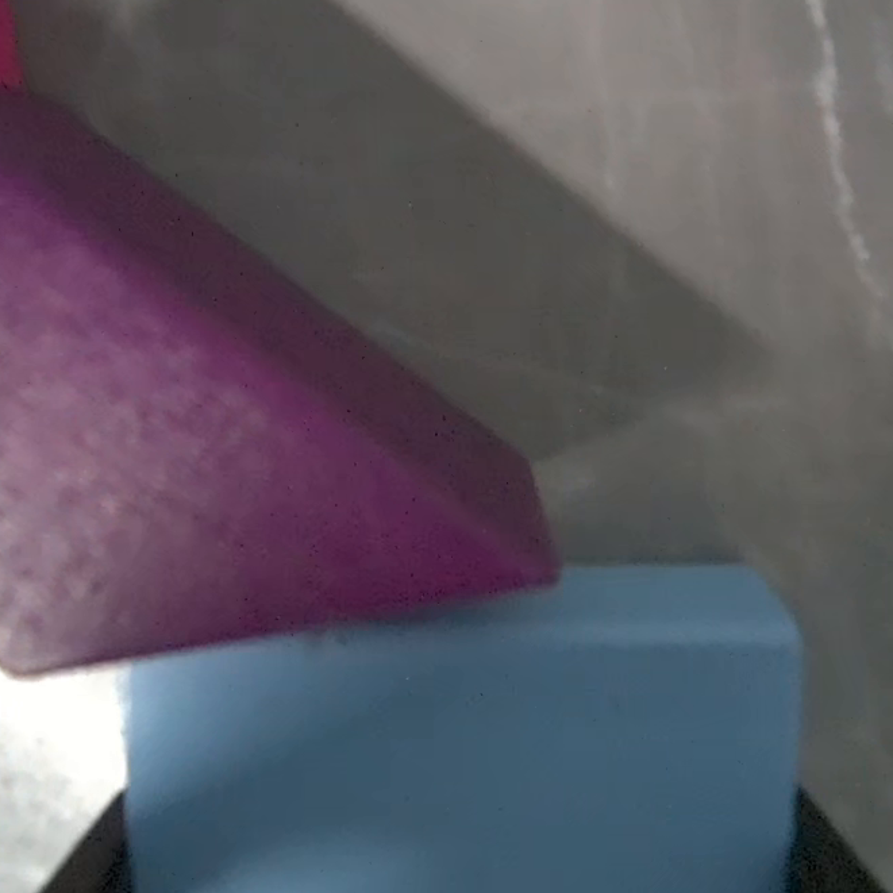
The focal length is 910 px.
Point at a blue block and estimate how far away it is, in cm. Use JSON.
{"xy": [520, 769], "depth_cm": 7.8}
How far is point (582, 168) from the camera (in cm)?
9.1
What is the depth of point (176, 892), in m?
0.08
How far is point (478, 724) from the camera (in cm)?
7.8
